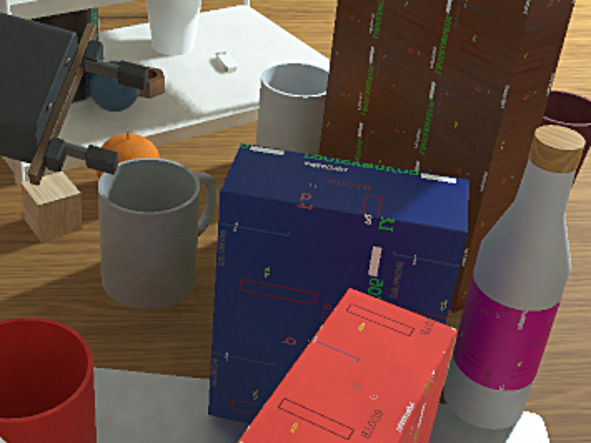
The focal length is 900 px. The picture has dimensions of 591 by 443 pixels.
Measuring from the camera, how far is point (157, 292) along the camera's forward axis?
29.28 inches

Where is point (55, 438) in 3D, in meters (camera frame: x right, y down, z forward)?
(-0.141, 0.128, 0.523)

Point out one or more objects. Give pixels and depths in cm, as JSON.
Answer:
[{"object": "cup", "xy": [173, 20], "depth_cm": 108.0}, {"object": "mug", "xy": [152, 240], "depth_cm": 71.1}]

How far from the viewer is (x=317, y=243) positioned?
1.829ft

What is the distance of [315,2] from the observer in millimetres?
1339

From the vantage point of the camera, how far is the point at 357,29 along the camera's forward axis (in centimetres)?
77.8

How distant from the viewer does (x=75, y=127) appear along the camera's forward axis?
3.121 ft

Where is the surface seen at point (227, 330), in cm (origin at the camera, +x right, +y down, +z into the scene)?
(-4.7, 7.4, 61.1)

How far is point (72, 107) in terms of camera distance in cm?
98.6

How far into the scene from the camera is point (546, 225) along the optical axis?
0.592m

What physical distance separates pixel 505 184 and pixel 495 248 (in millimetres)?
130

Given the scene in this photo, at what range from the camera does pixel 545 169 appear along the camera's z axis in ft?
1.875
